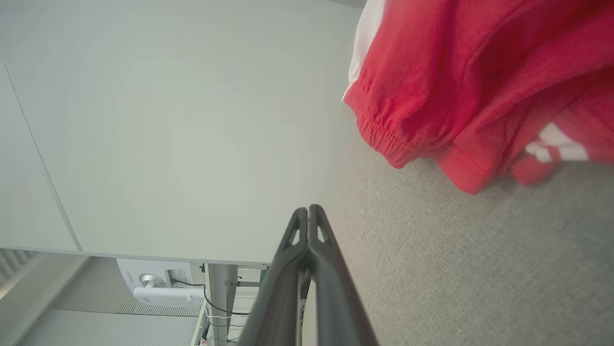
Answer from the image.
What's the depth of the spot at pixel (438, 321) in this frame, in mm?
~179 millimeters
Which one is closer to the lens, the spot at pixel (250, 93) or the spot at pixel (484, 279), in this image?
the spot at pixel (484, 279)
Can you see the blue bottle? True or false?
false
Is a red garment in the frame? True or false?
true
